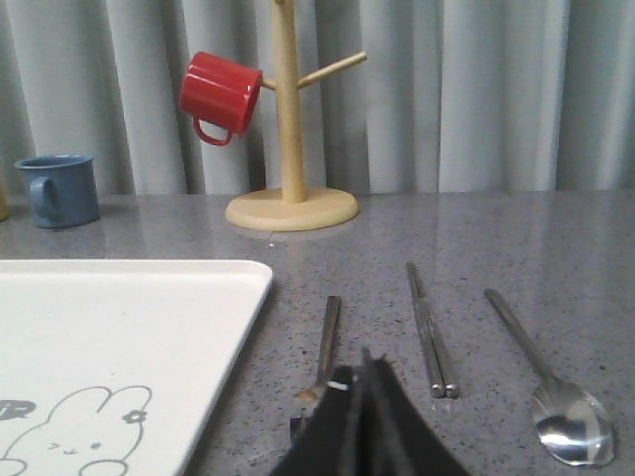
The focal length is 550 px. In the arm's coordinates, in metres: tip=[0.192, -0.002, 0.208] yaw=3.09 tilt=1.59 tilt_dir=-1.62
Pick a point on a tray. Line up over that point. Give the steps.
Tray: pixel (113, 336)
Going straight down, the gripper lands: below the picture
Error right in the picture ≈ -0.167 m
Error up in the picture ≈ 0.219 m
Picture right, in the arm's axes = (cos(yaw), sin(yaw)) = (cos(3.09), sin(3.09)) = (-0.999, 0.052)
Picture up, in the arm's axes = (-sin(yaw), cos(yaw)) = (-0.052, -0.999)
Move = error right × picture right + error up × picture up = -0.167 × (-0.999, 0.052) + 0.219 × (-0.052, -0.999) = (0.155, -0.227) m
Goal = tip + move = (0.192, -0.002) + (0.155, -0.227) = (0.347, -0.229) m
Length of the move = √(0.155² + (-0.227)²) = 0.275 m
Lined up already (within 0.02 m)? 0.275 ≥ 0.02, so no
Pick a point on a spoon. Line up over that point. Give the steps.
Spoon: pixel (552, 386)
Going straight down, the gripper lands: below the picture
Error right in the picture ≈ 0.092 m
Error up in the picture ≈ 0.152 m
Picture right, in the arm's axes = (cos(yaw), sin(yaw)) = (cos(3.09), sin(3.09)) = (-0.999, 0.052)
Picture up, in the arm's axes = (-sin(yaw), cos(yaw)) = (-0.052, -0.999)
Move = error right × picture right + error up × picture up = 0.092 × (-0.999, 0.052) + 0.152 × (-0.052, -0.999) = (-0.100, -0.147) m
Goal = tip + move = (0.192, -0.002) + (-0.100, -0.147) = (0.092, -0.149) m
Length of the move = √((-0.100)² + (-0.147)²) = 0.178 m
Lined up already (within 0.02 m)? 0.178 ≥ 0.02, so no
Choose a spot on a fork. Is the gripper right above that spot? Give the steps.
Fork: pixel (326, 348)
Going straight down, the gripper lands: below the picture
Error right in the picture ≈ -0.029 m
Error up in the picture ≈ 0.196 m
Picture right, in the arm's axes = (cos(yaw), sin(yaw)) = (cos(3.09), sin(3.09)) = (-0.999, 0.052)
Picture up, in the arm's axes = (-sin(yaw), cos(yaw)) = (-0.052, -0.999)
Move = error right × picture right + error up × picture up = -0.029 × (-0.999, 0.052) + 0.196 × (-0.052, -0.999) = (0.019, -0.197) m
Goal = tip + move = (0.192, -0.002) + (0.019, -0.197) = (0.211, -0.199) m
Length of the move = √(0.019² + (-0.197)²) = 0.198 m
Lined up (within 0.02 m)? 0.198 ≥ 0.02, so no
